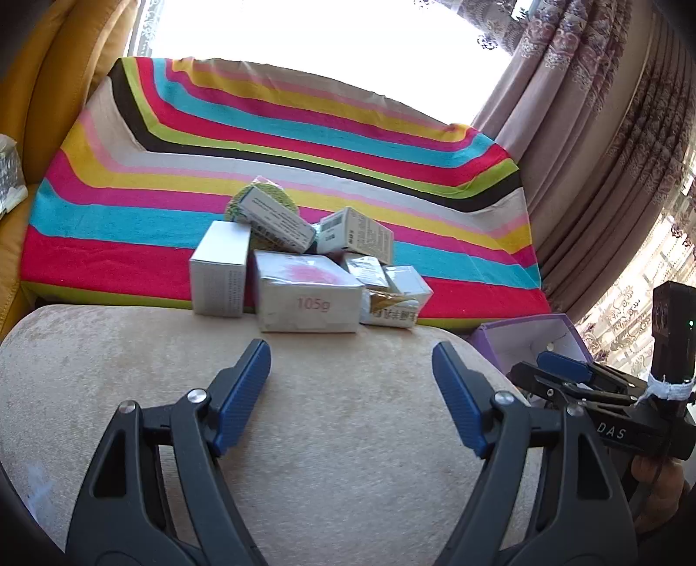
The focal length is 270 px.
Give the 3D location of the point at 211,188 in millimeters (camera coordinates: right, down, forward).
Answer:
(-183, -110, 302)

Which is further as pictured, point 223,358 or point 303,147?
point 303,147

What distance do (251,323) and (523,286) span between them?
0.465 metres

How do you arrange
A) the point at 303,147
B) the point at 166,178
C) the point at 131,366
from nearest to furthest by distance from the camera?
the point at 131,366
the point at 166,178
the point at 303,147

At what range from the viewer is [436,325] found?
27.7 centimetres

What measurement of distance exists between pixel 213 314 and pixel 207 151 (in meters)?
0.354

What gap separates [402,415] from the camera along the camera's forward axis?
0.373 ft

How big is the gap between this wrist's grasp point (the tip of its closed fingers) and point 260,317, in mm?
55

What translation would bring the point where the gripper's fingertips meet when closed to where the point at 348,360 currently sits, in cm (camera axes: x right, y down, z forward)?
(-0.2, 1.4, 1.3)

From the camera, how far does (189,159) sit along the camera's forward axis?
0.337m

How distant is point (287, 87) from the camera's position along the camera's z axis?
0.518m

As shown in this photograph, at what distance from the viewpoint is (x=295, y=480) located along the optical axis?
74 mm

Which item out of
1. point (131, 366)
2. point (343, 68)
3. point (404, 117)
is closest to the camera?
point (131, 366)

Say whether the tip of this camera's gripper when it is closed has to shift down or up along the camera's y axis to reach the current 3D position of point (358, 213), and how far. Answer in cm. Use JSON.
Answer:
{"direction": "up", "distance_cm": 8.8}

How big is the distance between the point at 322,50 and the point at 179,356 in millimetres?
730

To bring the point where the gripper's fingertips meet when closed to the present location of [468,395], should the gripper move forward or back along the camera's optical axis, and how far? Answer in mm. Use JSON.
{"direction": "back", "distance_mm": 53}

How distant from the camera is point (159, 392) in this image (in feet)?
0.280

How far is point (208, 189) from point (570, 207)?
3.860 ft

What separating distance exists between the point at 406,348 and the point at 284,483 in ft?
0.396

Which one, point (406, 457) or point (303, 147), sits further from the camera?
point (303, 147)

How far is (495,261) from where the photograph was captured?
0.445m

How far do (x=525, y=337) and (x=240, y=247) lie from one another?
1.580ft

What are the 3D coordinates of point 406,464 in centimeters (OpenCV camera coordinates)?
(2.3, 8.1, 9.0)

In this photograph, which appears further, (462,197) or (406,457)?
(462,197)

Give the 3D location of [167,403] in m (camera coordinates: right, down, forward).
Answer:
(-0.077, 0.055, 0.082)

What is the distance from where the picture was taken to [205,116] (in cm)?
42.6

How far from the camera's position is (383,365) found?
5.78 inches
